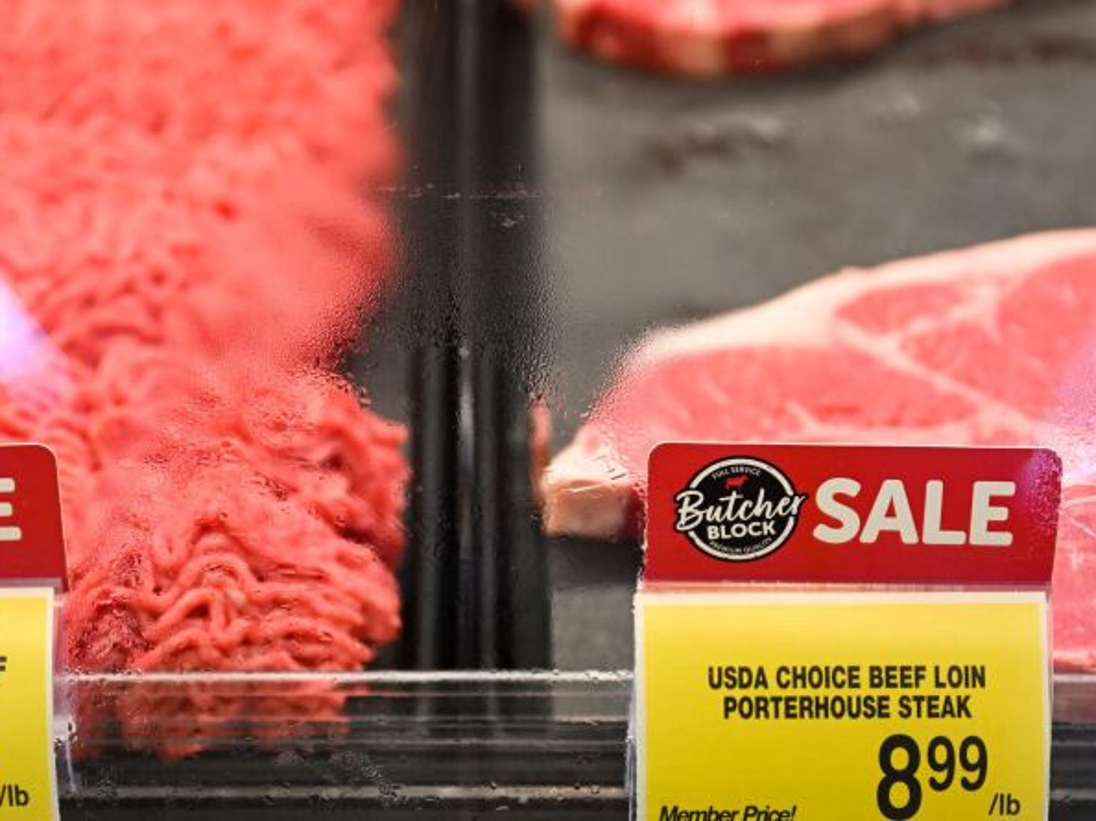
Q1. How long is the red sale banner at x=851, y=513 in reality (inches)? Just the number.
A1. 3.5

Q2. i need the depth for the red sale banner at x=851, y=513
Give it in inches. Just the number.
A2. 23.1

